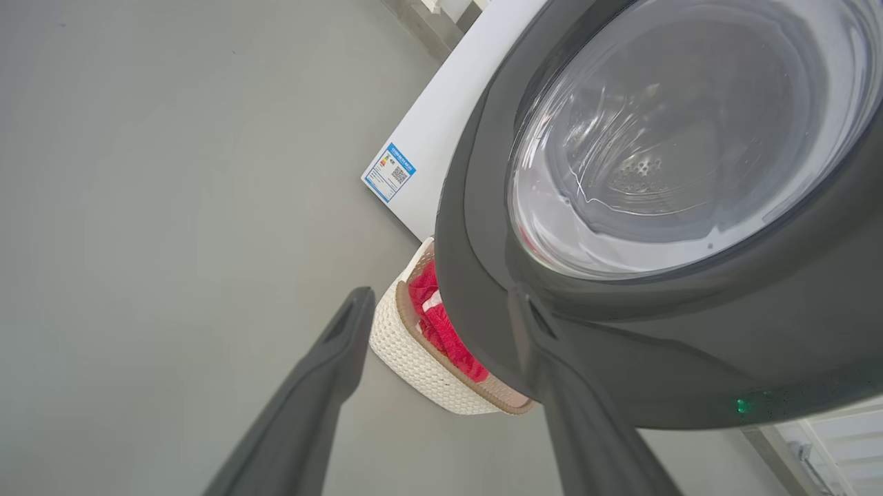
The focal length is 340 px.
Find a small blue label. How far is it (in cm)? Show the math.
Location: (390, 173)
Edges: (376, 161), (403, 184)
Apparent span = √((403 - 376)² + (184 - 161)²) = 35 px
True span ≈ 6.9 cm
Distance = focal length × true span / apparent span = 340 × 6.9 / 35 = 67.0 cm
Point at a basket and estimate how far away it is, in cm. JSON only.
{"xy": [467, 397], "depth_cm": 48.7}
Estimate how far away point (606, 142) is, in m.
0.51
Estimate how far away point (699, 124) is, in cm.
44.8
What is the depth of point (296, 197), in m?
0.59
